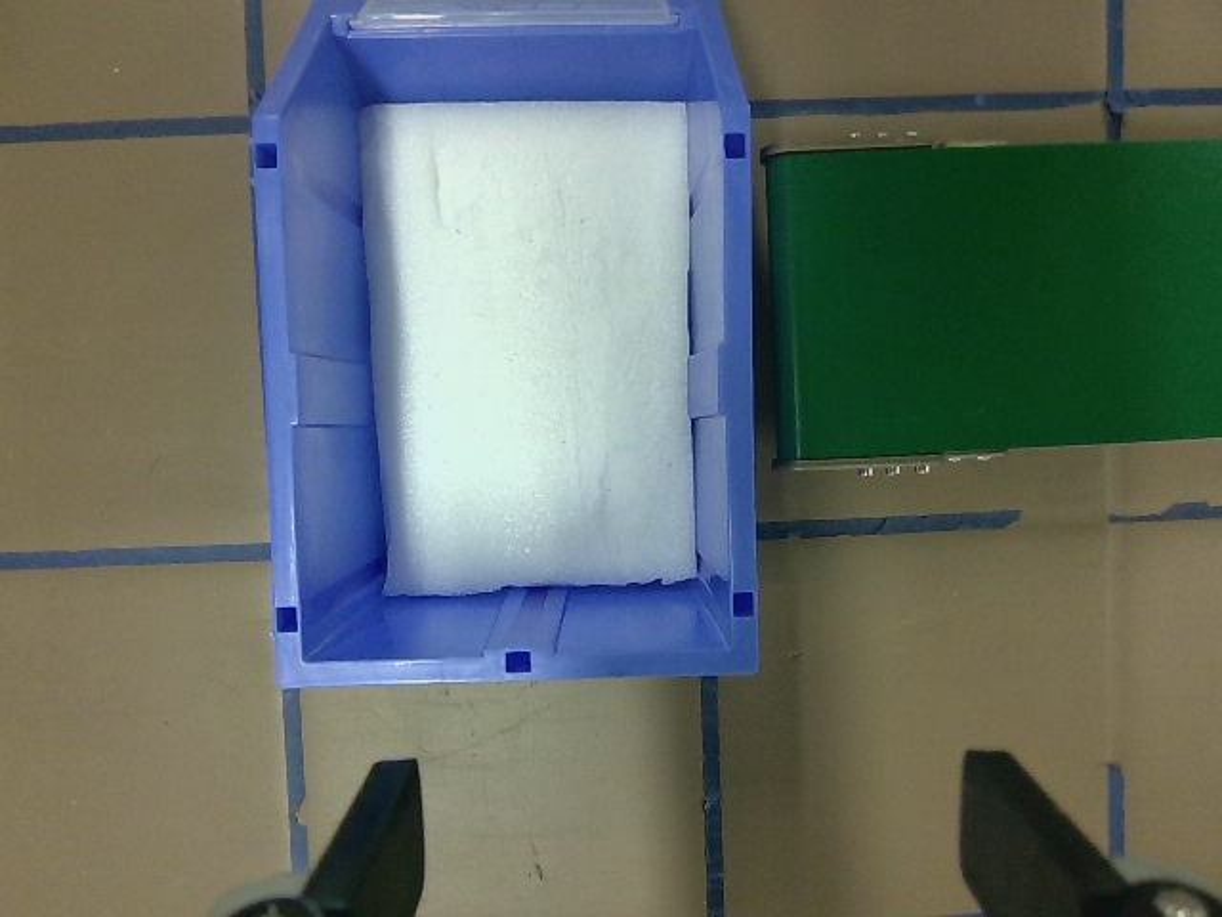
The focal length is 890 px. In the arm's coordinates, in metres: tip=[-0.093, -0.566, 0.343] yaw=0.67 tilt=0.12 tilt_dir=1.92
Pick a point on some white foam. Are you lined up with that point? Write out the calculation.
White foam: at (527, 220)
Going straight down, the gripper lands at: (623, 568)
Gap right in the picture ≈ -0.046 m
Gap up in the picture ≈ 0.186 m
Picture right, in the arm's axes = (cos(yaw), sin(yaw)) = (cos(0.67), sin(0.67)) = (0.784, 0.621)
Picture up, in the arm's axes = (-sin(yaw), cos(yaw)) = (-0.621, 0.784)
Move = gap right × picture right + gap up × picture up = -0.046 × (0.784, 0.621) + 0.186 × (-0.621, 0.784) = (-0.152, 0.117) m
New position = tip + move = (-0.093, -0.566) + (-0.152, 0.117) = (-0.245, -0.449) m
Distance to move = √((-0.152)² + 0.117²) = 0.192 m
Lined up (within 0.02 m)? 0.192 ≥ 0.02, so no
